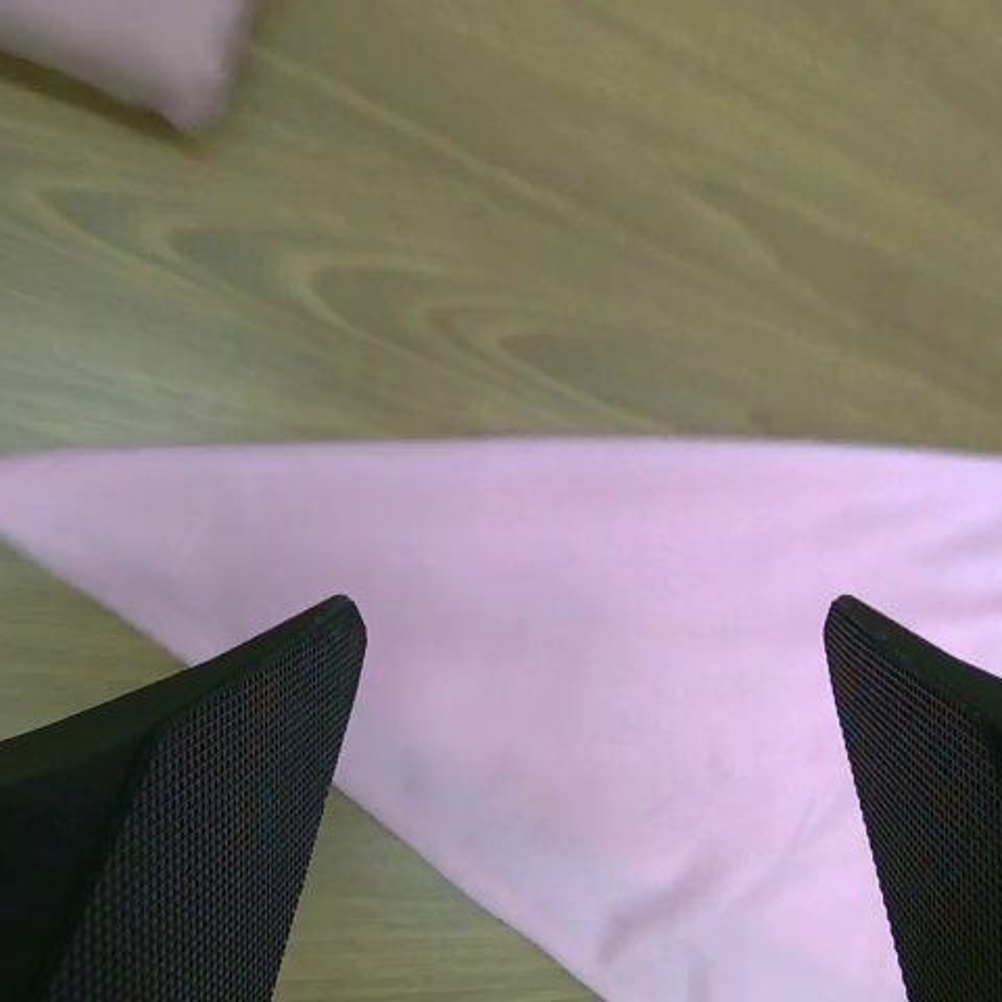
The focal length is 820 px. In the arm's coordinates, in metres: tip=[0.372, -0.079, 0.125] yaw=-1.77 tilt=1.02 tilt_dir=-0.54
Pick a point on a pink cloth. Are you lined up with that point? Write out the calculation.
Pink cloth: pixel (598, 731)
Where the gripper would land if lowered vertically: (432, 592)
Offset right in the picture ≈ 0.056 m
Offset up in the picture ≈ -0.047 m
Picture right, in the arm's axes = (cos(yaw), sin(yaw)) = (cos(-1.77), sin(-1.77)) = (-0.198, -0.980)
Picture up, in the arm's axes = (-sin(yaw), cos(yaw)) = (0.980, -0.198)
Move = offset right · picture right + offset up · picture up = 0.056 · (-0.198, -0.980) + (-0.047) · (0.980, -0.198) = (-0.057, -0.046) m
Target = tip + move = (0.372, -0.079) + (-0.057, -0.046) = (0.315, -0.125) m
Length of the move = √((-0.057)² + (-0.046)²) = 0.073 m
Lined up (within 0.02 m)? 0.073 ≥ 0.02, so no
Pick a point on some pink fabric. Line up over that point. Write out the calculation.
Pink fabric: pixel (161, 53)
Where the gripper would land if lowered vertically: (432, 592)
Offset right in the picture ≈ -0.073 m
Offset up in the picture ≈ 0.125 m
Picture right, in the arm's axes = (cos(yaw), sin(yaw)) = (cos(-1.77), sin(-1.77)) = (-0.198, -0.980)
Picture up, in the arm's axes = (-sin(yaw), cos(yaw)) = (0.980, -0.198)
Move = offset right · picture right + offset up · picture up = -0.073 · (-0.198, -0.980) + 0.125 · (0.980, -0.198) = (0.137, 0.047) m
Target = tip + move = (0.372, -0.079) + (0.137, 0.047) = (0.509, -0.032) m
Length of the move = √(0.137² + 0.047²) = 0.145 m
Already lined up (within 0.02 m)? 0.145 ≥ 0.02, so no
